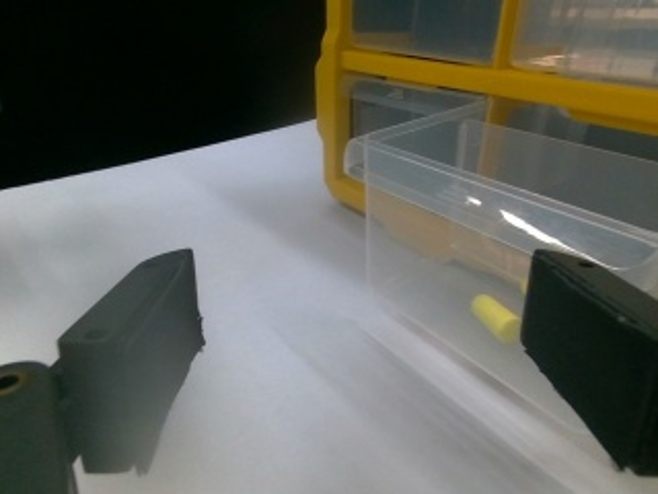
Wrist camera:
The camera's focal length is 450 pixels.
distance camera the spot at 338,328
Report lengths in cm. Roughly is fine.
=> 24 centimetres
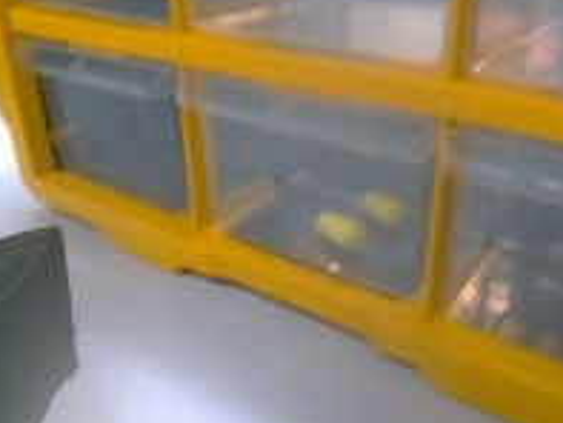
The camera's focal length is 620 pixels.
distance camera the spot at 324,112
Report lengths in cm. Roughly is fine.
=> 23 centimetres
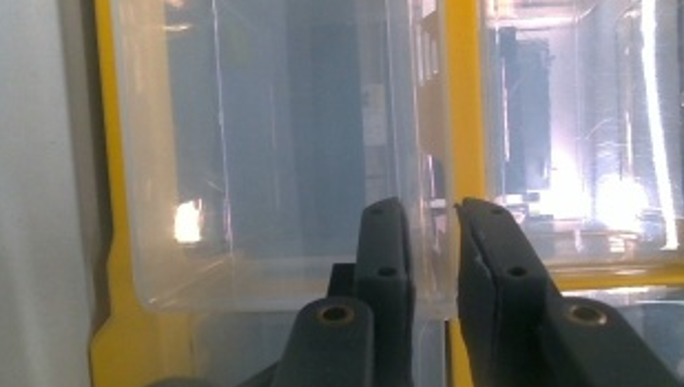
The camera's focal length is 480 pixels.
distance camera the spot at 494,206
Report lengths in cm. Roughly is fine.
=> 10 centimetres
